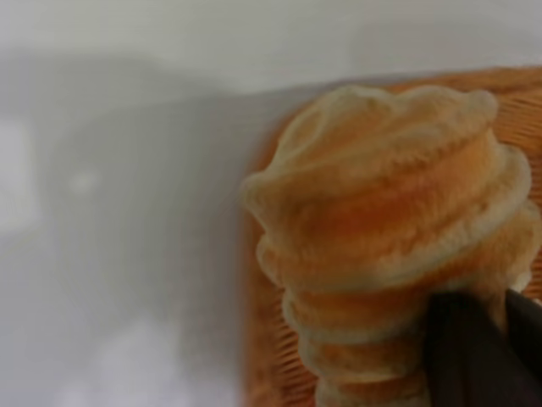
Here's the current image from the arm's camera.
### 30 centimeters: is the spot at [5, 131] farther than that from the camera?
No.

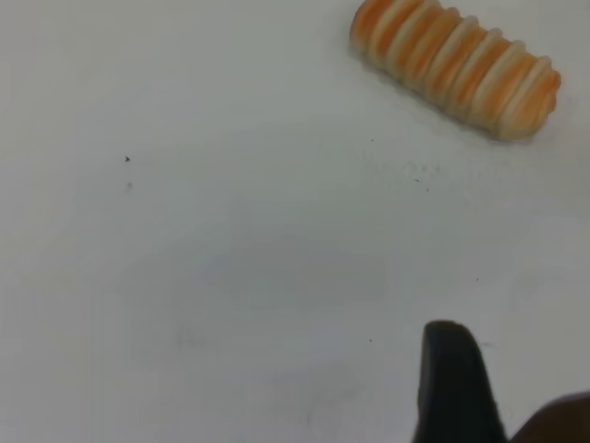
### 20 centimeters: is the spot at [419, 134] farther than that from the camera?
Yes.

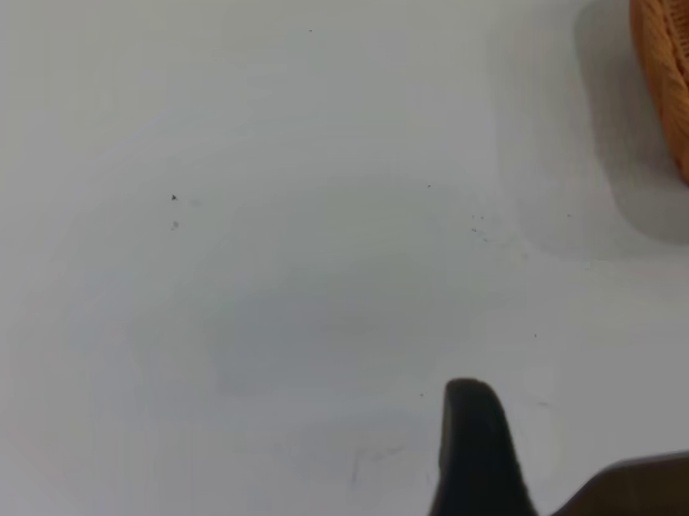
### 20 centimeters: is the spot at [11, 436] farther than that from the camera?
Yes.

